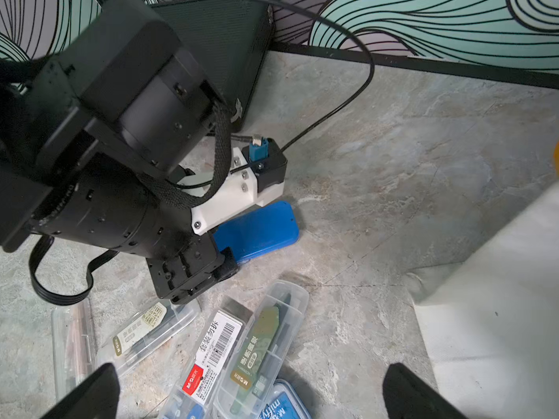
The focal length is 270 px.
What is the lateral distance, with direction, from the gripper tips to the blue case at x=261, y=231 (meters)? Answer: Right: 0.018 m
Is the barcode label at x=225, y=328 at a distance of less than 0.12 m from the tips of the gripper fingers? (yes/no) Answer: No
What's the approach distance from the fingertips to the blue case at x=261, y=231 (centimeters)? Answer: 21.3 cm
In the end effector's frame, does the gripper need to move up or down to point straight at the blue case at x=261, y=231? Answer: Down
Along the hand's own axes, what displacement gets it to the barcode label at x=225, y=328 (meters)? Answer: Left: 0.022 m, down: 0.124 m, forward: 0.142 m
